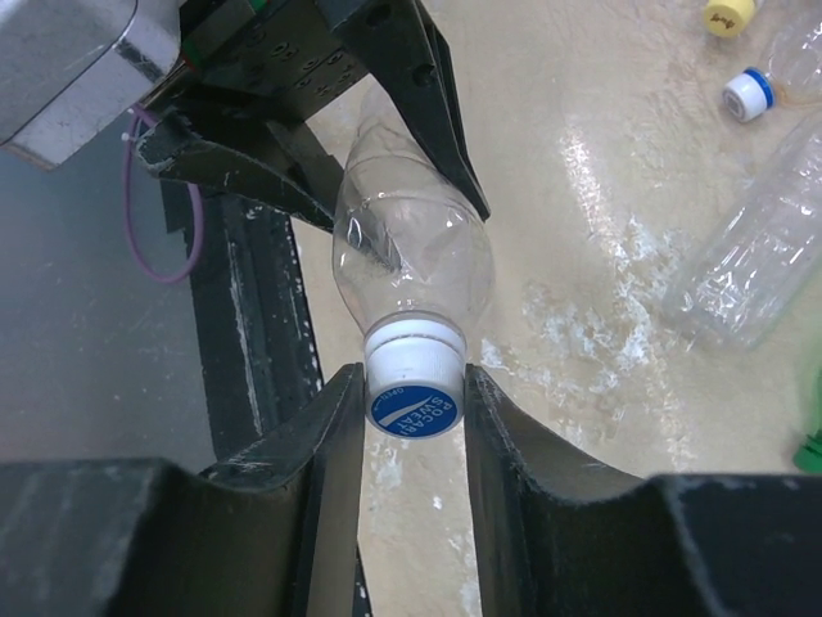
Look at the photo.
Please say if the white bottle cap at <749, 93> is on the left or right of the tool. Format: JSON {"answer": "right"}
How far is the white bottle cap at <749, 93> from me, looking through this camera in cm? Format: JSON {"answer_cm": 32.7}
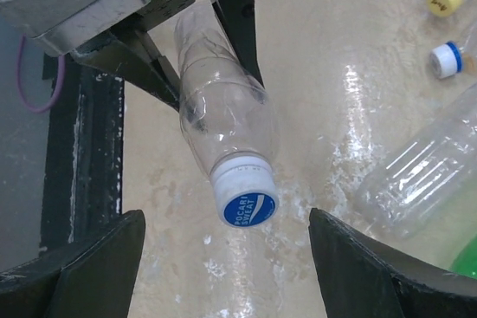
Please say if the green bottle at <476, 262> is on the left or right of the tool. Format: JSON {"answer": "right"}
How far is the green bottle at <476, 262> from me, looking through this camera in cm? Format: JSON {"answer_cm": 26.0}
